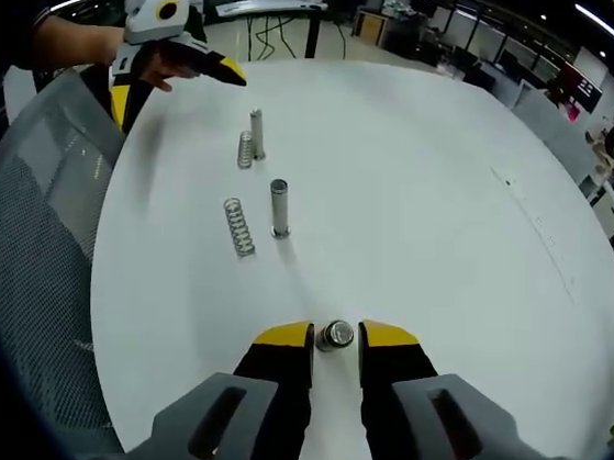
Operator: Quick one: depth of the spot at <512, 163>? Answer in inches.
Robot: approx. 13.3 in
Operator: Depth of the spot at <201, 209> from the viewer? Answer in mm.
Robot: approx. 208 mm
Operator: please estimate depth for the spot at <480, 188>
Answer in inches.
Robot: approx. 10.5 in
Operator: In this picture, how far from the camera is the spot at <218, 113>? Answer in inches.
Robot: approx. 12.0 in
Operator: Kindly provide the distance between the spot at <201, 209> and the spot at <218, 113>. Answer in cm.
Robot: approx. 18.6 cm
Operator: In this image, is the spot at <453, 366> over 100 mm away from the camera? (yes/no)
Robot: yes
